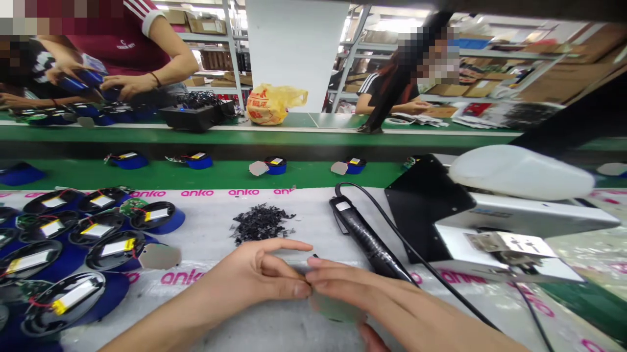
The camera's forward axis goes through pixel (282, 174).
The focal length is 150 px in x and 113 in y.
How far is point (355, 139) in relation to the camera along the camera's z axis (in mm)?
683

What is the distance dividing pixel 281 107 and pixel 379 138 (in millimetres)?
472

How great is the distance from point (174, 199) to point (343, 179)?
1.288ft

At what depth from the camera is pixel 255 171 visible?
351 mm

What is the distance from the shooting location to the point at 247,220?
26.8 cm

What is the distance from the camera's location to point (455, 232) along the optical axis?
0.653 feet

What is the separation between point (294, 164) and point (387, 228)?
0.283 m

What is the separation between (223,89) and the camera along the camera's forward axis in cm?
157.2

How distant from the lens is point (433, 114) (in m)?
1.725

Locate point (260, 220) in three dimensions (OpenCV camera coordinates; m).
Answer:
(-0.038, 0.104, 0.262)

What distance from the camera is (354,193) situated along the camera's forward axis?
317 mm

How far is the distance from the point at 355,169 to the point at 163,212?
0.427m

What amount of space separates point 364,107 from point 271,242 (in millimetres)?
1103

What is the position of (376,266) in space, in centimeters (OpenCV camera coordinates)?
(12.9, 16.8, 21.2)

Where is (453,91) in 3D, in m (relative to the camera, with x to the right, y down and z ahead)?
(1.858, -1.213, 1.666)

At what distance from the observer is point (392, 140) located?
2.289 ft

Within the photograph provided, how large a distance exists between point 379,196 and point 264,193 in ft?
0.805

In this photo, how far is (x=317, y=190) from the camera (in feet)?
1.118
